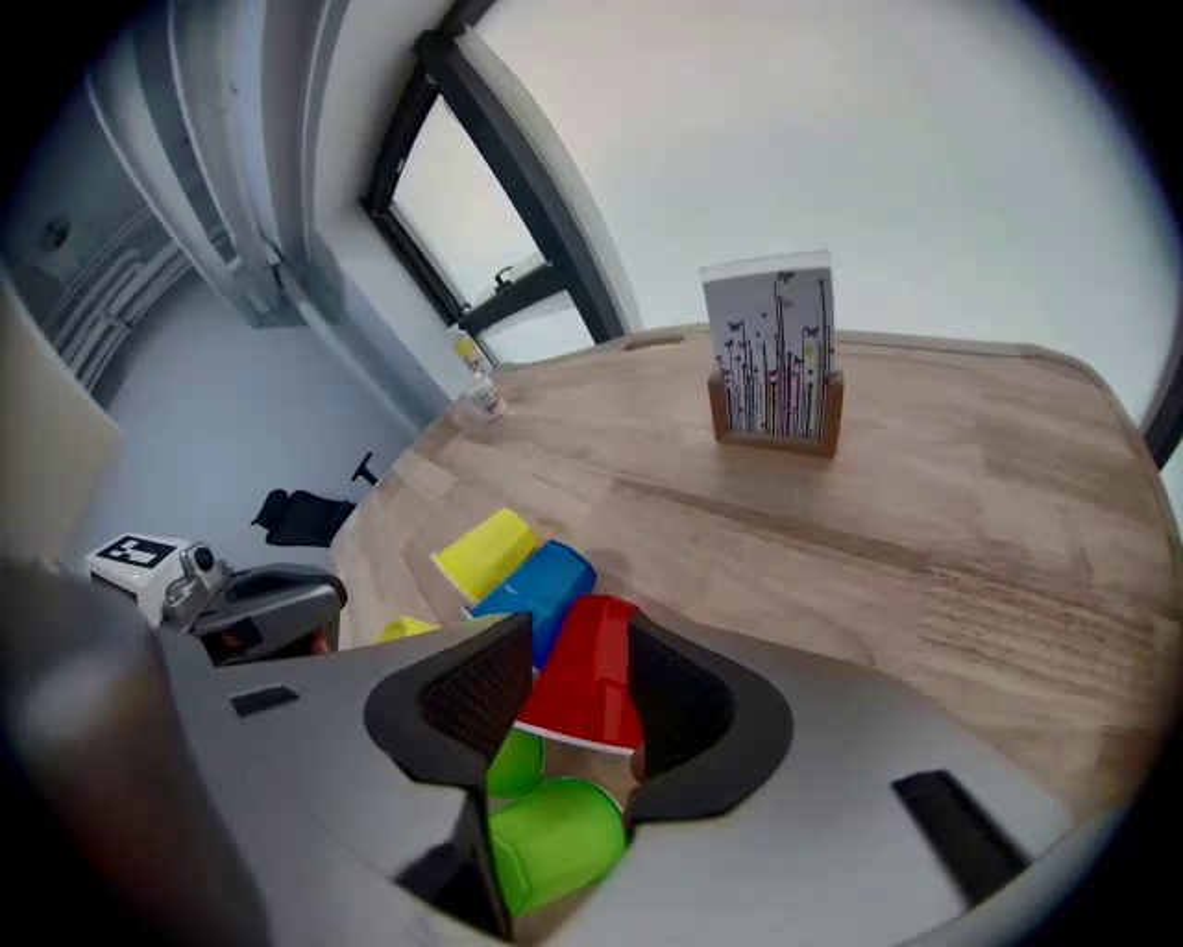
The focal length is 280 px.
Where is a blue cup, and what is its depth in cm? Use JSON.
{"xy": [548, 583], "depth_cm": 17.1}
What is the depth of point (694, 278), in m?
0.62
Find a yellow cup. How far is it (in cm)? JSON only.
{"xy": [490, 550], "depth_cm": 22.2}
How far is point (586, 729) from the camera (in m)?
0.10
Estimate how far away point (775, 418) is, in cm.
19.8
